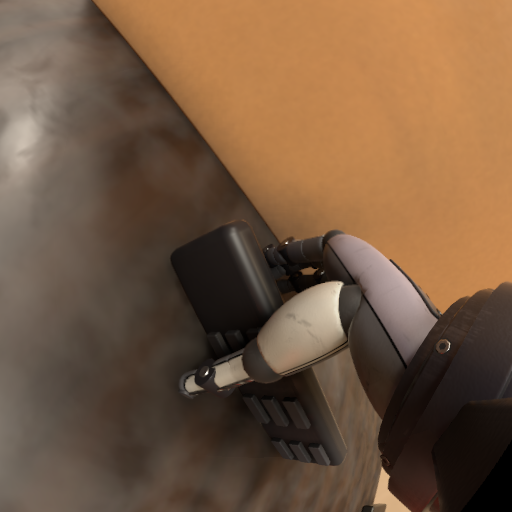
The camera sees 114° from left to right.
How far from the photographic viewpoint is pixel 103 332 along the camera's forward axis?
0.308ft

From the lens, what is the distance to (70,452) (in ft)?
0.204

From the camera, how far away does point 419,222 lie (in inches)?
6.34

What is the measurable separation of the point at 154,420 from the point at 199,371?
0.035m

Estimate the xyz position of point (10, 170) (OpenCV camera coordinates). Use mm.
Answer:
(-108, -37, 71)

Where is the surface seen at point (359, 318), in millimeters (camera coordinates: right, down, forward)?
(30, 18, 69)

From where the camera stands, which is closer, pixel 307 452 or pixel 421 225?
pixel 307 452

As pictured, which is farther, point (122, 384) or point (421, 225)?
point (421, 225)

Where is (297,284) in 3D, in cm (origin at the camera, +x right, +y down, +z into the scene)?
(2.9, 2.0, 18.0)

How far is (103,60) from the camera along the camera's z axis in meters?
0.117

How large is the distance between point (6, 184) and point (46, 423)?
0.099 m

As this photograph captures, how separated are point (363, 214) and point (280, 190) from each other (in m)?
0.064

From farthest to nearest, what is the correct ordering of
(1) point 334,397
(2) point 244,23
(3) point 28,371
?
(1) point 334,397
(2) point 244,23
(3) point 28,371

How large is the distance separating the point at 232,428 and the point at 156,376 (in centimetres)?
6.1

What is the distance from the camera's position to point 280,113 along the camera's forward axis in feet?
0.484

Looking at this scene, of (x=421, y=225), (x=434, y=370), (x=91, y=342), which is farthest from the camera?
(x=421, y=225)

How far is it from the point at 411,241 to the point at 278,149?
0.122m

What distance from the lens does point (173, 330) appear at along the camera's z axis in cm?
12.2

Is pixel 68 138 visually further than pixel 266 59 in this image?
No

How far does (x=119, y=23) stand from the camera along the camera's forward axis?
0.121m

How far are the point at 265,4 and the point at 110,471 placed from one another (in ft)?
0.834

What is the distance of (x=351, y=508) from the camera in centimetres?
20.9

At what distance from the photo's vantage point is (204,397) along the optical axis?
0.123 metres
